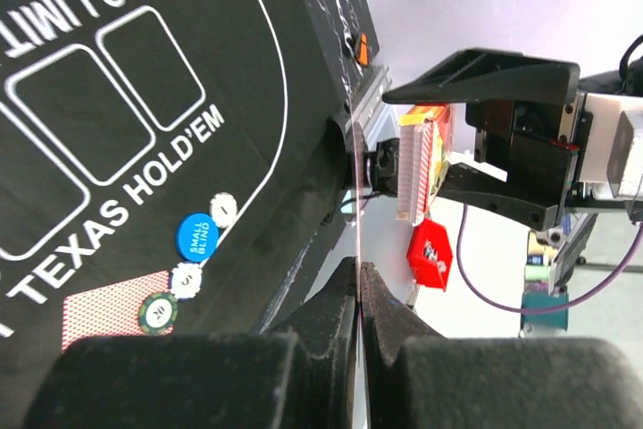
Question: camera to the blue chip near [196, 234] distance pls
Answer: Somewhere near 39.5 centimetres.

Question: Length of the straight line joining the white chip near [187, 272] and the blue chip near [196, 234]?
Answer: Best guess: 3.9 centimetres.

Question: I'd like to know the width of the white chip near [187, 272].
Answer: Just about 3.2 centimetres.

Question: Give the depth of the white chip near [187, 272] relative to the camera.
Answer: 39.0 centimetres.

